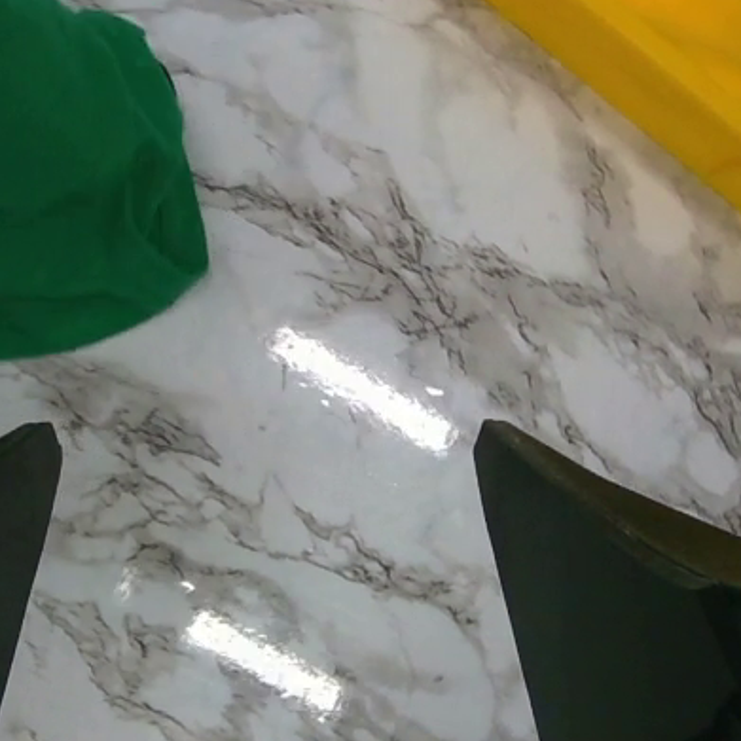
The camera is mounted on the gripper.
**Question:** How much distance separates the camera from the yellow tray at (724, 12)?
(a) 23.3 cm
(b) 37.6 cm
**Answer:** (b)

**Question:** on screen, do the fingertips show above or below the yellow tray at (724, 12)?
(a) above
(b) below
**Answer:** (b)

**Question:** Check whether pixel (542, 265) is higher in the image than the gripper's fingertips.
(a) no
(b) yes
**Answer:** (b)

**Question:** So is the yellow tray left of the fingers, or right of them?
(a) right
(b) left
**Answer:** (a)

